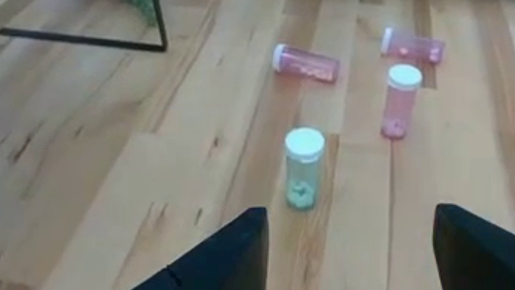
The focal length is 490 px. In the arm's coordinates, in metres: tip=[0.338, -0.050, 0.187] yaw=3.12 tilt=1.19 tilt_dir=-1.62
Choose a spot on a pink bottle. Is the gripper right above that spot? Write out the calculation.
Pink bottle: pixel (293, 62)
Spot straight below the gripper: below the picture
Error right in the picture: about -0.012 m
Error up in the picture: about 0.334 m
Picture right, in the arm's axes = (cos(yaw), sin(yaw)) = (cos(3.12), sin(3.12)) = (-1.000, 0.022)
Picture up, in the arm's axes = (-sin(yaw), cos(yaw)) = (-0.022, -1.000)
Move = error right * picture right + error up * picture up = -0.012 * (-1.000, 0.022) + 0.334 * (-0.022, -1.000) = (0.005, -0.334) m
Goal = tip + move = (0.338, -0.050) + (0.005, -0.334) = (0.343, -0.384) m
Distance to move = sqrt(0.005^2 + (-0.334)^2) = 0.334 m
Lined up (within 0.02 m)? 0.334 >= 0.02, so no
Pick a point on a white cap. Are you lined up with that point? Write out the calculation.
White cap: pixel (303, 139)
Spot straight below the gripper: below the picture
Error right in the picture: about -0.004 m
Error up in the picture: about 0.176 m
Picture right, in the arm's axes = (cos(yaw), sin(yaw)) = (cos(3.12), sin(3.12)) = (-1.000, 0.022)
Picture up, in the arm's axes = (-sin(yaw), cos(yaw)) = (-0.022, -1.000)
Move = error right * picture right + error up * picture up = -0.004 * (-1.000, 0.022) + 0.176 * (-0.022, -1.000) = (0.000, -0.176) m
Goal = tip + move = (0.338, -0.050) + (0.000, -0.176) = (0.338, -0.226) m
Distance to move = sqrt(0.000^2 + (-0.176)^2) = 0.176 m
Lined up (within 0.02 m)? 0.176 >= 0.02, so no
